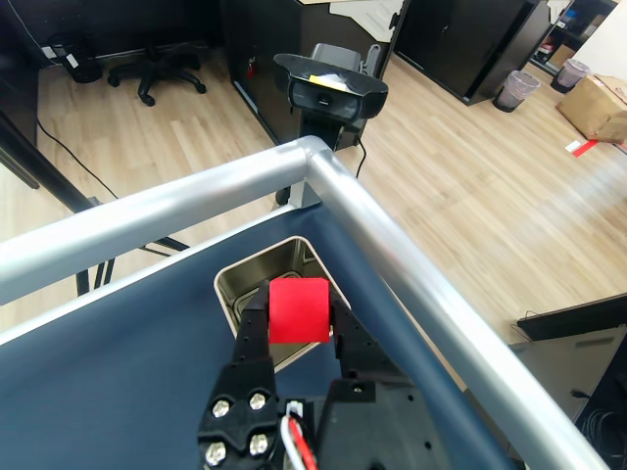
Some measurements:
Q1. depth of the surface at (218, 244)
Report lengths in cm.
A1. about 25.7cm

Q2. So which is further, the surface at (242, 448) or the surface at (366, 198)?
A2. the surface at (366, 198)

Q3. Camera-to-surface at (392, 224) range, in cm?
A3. about 16.8cm

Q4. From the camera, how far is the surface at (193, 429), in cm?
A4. about 19.5cm

